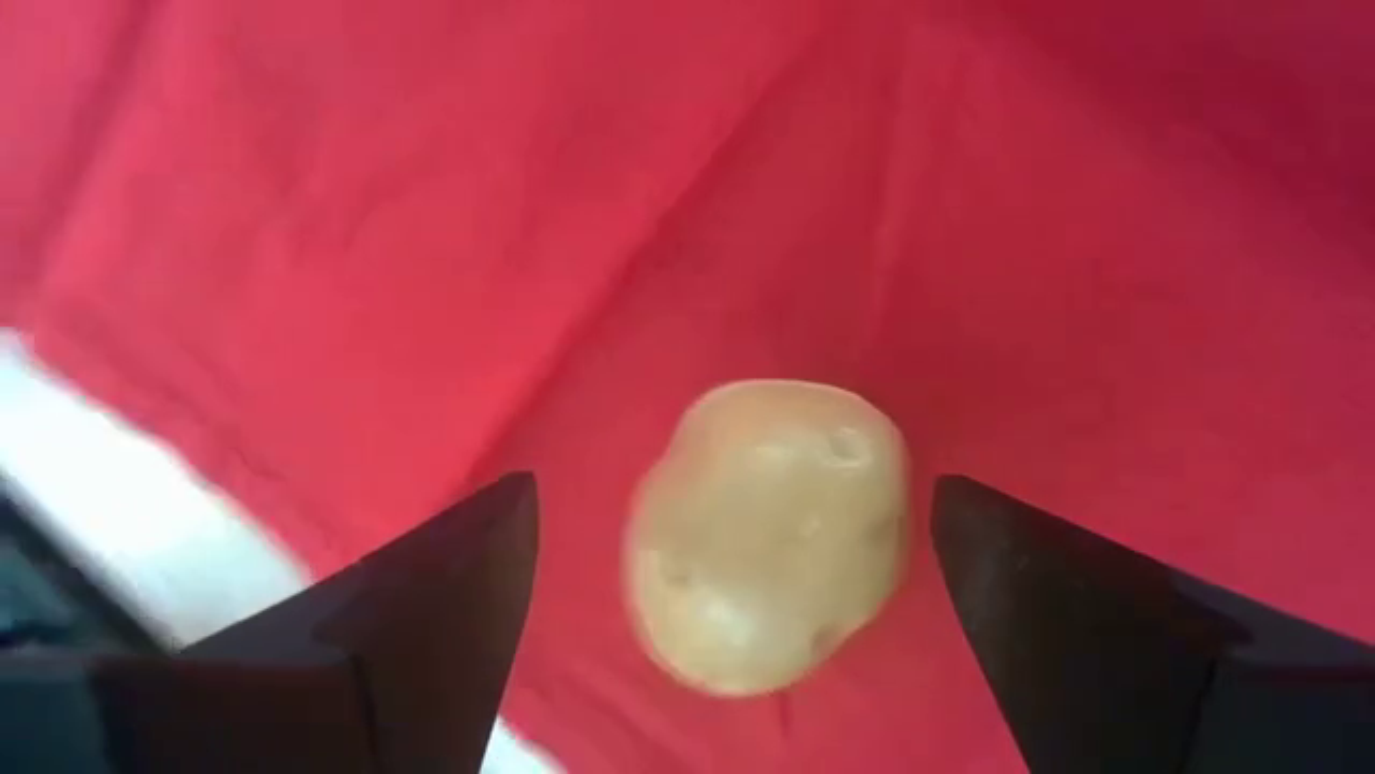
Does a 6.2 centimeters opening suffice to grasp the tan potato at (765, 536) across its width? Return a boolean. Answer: true
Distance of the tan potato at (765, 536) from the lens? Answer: ~10.5 centimeters
